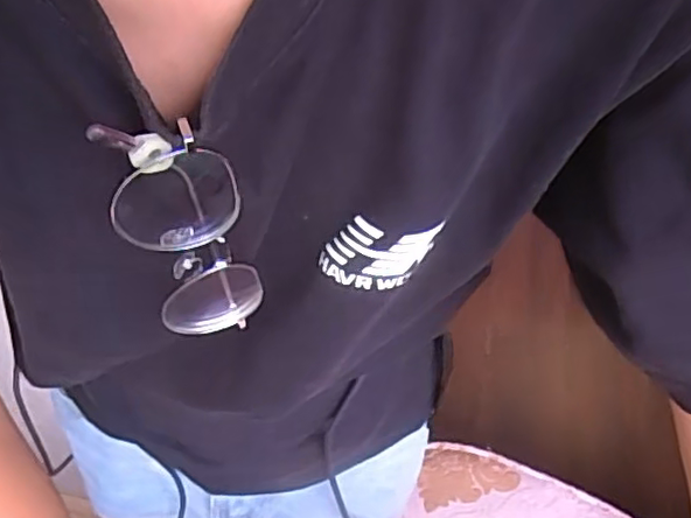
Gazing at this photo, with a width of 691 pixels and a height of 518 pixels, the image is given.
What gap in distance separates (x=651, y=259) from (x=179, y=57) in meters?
0.19

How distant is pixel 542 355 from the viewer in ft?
5.55

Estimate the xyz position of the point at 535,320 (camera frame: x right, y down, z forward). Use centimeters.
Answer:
(46.7, 15.1, 172.6)

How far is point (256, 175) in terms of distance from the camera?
0.859 ft

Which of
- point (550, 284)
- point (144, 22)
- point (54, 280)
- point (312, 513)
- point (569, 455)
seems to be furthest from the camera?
point (550, 284)

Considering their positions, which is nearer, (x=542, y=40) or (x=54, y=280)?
(x=542, y=40)

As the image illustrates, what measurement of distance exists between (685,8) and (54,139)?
0.22 m

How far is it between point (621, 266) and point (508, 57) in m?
0.09

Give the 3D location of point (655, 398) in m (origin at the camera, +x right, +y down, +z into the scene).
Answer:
(0.711, 0.320, 1.606)

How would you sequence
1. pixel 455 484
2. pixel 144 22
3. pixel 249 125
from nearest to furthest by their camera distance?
pixel 144 22 < pixel 249 125 < pixel 455 484

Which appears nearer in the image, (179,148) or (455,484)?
(179,148)

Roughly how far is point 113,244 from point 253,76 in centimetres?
12.2

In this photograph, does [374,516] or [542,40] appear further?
[374,516]

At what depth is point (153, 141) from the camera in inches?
9.12

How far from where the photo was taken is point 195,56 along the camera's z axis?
0.24 meters

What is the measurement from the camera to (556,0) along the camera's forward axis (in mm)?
223

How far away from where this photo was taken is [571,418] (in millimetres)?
1603

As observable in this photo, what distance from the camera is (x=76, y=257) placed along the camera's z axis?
0.32 metres

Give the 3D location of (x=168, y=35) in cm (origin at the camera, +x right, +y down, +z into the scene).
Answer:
(-5.8, -7.4, 23.2)

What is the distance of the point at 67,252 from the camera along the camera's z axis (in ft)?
1.04

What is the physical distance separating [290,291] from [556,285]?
1561 mm

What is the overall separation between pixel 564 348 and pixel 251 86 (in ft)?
5.21

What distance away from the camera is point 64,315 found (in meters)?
0.35
